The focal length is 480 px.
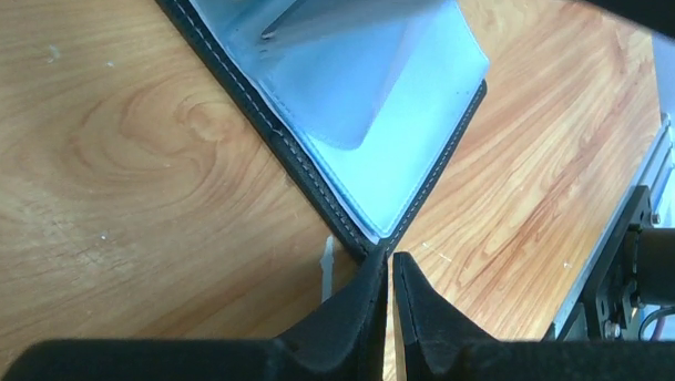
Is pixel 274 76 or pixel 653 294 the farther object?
pixel 653 294

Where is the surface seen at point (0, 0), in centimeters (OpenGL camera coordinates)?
(-5.8, 3.3, -8.9)

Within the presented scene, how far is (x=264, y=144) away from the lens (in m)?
0.13

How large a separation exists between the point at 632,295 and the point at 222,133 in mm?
359

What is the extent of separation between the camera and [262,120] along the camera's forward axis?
0.406 ft

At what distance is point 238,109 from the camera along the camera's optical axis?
0.12 metres

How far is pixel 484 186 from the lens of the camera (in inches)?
8.33

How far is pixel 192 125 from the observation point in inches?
4.45

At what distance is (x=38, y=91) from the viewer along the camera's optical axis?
0.09 m

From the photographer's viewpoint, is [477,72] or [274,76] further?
[477,72]

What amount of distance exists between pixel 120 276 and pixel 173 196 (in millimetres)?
20

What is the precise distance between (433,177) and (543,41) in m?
0.15

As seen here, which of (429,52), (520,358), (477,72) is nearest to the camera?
(520,358)

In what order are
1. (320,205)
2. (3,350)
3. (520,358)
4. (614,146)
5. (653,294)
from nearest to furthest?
(520,358)
(3,350)
(320,205)
(653,294)
(614,146)

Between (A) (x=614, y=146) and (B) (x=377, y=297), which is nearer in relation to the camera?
(B) (x=377, y=297)

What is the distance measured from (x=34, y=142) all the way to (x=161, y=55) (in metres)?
0.03

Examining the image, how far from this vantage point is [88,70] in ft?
0.32

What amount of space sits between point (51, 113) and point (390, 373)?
0.401 feet

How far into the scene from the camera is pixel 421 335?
8.3cm

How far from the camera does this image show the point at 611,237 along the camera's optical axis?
1.165 feet

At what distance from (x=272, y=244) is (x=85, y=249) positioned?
44 mm

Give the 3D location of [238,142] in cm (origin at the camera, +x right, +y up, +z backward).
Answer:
(-2.4, 1.2, -12.1)

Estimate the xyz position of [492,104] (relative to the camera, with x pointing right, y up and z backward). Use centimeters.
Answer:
(7.3, 4.0, -21.9)
